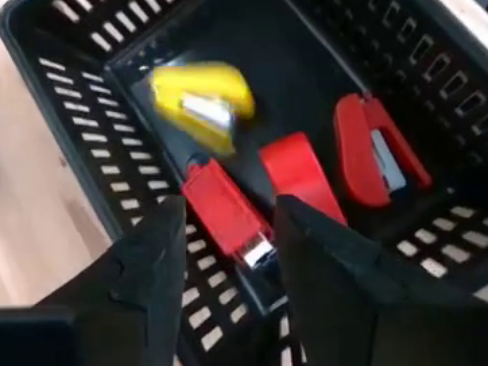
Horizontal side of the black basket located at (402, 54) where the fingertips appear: left
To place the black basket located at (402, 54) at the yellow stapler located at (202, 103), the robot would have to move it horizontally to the left in the image.
